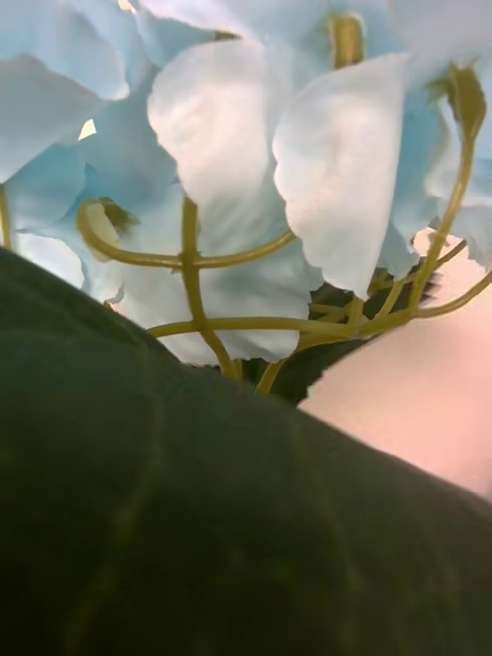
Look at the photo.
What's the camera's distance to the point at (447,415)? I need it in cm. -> 20.6
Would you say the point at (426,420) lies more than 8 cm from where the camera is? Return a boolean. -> true
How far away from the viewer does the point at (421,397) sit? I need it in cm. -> 20.6
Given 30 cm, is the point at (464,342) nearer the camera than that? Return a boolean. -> true
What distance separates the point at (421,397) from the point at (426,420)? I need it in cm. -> 1.3
